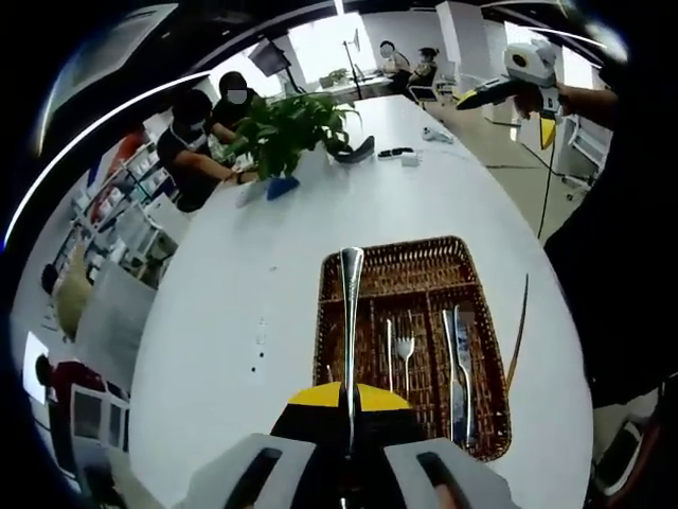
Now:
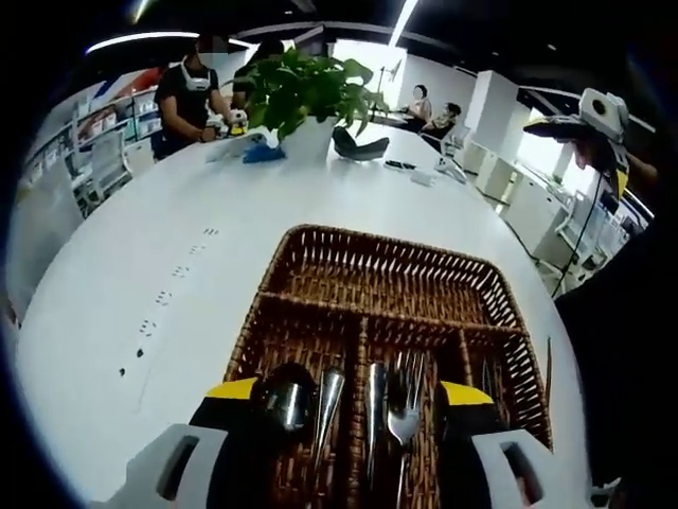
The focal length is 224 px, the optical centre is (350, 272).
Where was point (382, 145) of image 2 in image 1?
[371, 143]
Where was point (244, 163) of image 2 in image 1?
[269, 200]
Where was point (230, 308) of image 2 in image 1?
[305, 312]
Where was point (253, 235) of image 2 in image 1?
[303, 263]
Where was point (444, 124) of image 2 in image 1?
[426, 71]
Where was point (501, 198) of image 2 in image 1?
[511, 121]
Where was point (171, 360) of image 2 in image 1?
[282, 350]
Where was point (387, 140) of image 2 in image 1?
[371, 137]
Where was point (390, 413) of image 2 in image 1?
[397, 345]
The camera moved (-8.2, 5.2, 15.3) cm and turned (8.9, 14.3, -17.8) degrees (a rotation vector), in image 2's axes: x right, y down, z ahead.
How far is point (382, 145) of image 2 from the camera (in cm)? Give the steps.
Same point in image 1: (371, 143)
Lens distortion: too large to triangulate
Estimated depth ≈ 54.1 cm
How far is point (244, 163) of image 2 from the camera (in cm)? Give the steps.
Same point in image 1: (269, 200)
Lens distortion: too large to triangulate
Estimated depth ≈ 47.2 cm
